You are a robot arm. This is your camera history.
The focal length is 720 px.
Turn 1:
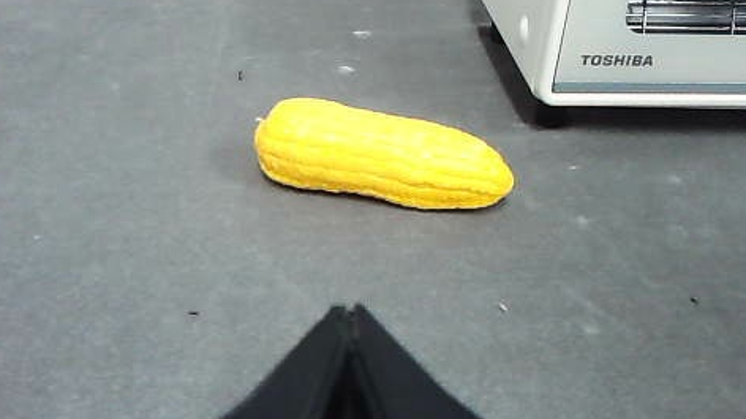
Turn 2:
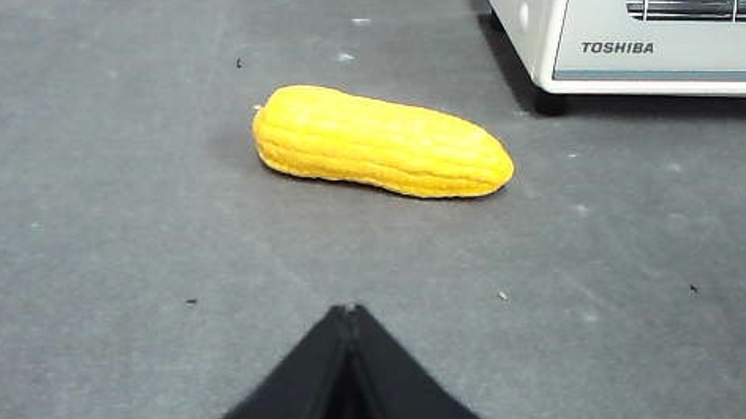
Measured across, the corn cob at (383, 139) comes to 4.4 cm.
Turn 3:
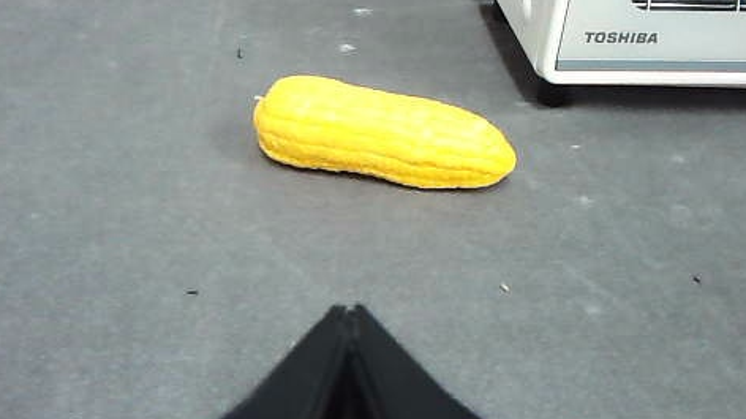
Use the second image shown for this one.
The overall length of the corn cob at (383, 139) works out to 13.7 cm.
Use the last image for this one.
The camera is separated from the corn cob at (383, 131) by 35.2 cm.
